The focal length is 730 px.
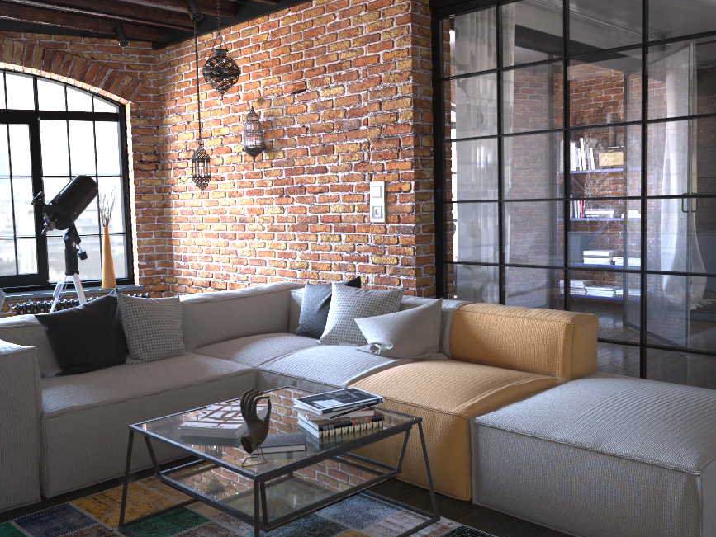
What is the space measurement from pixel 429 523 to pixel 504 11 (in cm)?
285

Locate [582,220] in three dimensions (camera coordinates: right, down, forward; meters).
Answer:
(1.20, -0.26, 3.89)

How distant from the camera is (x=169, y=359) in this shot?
389 cm

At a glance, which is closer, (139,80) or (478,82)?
(478,82)

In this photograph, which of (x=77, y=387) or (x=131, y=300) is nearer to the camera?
(x=77, y=387)

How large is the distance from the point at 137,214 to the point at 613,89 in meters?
4.25

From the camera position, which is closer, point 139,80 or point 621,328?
point 621,328

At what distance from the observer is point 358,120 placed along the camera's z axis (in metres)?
4.72

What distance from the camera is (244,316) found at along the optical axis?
14.9 feet

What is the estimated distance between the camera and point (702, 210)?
136 inches

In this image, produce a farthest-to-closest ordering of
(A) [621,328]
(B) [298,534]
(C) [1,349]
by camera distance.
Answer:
(A) [621,328] > (C) [1,349] > (B) [298,534]

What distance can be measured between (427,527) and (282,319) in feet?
7.53

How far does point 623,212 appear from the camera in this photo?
3.73 metres

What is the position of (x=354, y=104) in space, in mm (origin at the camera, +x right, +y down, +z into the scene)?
(-21, -1066, 4741)

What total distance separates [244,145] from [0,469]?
3069 millimetres

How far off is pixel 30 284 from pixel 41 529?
396cm

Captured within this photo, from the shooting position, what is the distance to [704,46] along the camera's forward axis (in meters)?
3.39

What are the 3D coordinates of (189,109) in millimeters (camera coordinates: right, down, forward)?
(-1402, -1327, 6097)

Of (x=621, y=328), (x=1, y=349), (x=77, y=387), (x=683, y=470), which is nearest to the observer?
(x=683, y=470)

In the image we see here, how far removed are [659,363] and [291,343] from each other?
76.9 inches

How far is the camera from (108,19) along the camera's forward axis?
5860 millimetres

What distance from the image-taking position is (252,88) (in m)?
5.48

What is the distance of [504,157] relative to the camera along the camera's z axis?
4206mm
